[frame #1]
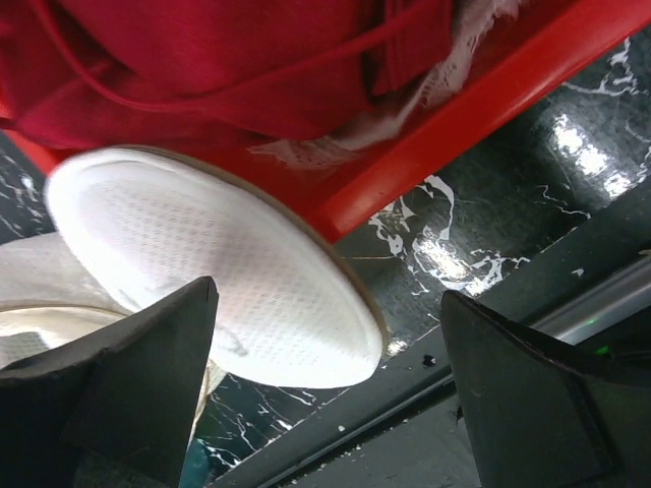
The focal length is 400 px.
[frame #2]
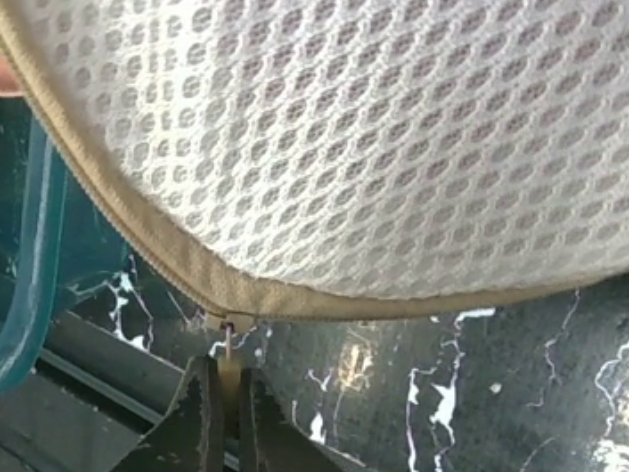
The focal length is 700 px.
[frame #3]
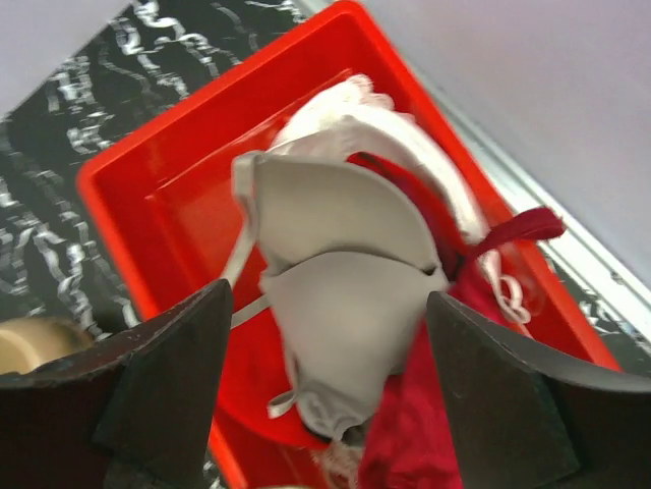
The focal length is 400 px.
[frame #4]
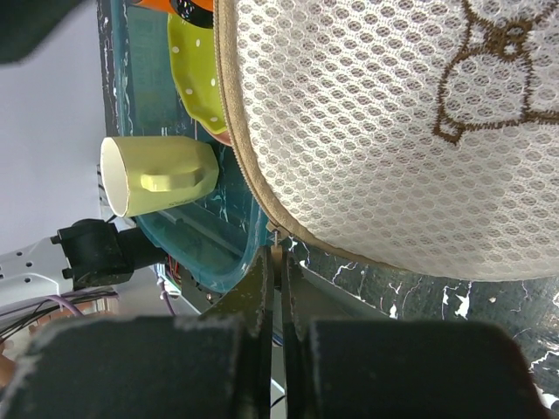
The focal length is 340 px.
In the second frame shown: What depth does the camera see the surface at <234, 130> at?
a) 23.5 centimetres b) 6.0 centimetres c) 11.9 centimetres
c
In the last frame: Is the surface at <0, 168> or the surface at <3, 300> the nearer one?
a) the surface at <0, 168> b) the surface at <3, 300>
b
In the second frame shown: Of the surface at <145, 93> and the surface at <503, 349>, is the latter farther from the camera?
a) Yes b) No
a
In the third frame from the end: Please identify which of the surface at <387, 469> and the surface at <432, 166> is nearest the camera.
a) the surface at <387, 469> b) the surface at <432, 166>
b
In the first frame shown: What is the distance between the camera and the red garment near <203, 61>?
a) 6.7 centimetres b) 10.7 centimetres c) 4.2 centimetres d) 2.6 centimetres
b
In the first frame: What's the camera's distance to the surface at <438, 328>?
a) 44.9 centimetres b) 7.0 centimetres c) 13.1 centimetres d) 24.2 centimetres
d
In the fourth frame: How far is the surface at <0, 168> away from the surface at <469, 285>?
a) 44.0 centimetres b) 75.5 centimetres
b
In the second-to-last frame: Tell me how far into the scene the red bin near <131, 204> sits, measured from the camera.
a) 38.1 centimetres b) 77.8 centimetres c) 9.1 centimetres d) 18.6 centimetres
a
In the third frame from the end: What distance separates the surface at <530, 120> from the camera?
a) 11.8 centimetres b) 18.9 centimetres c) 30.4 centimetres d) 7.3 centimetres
a
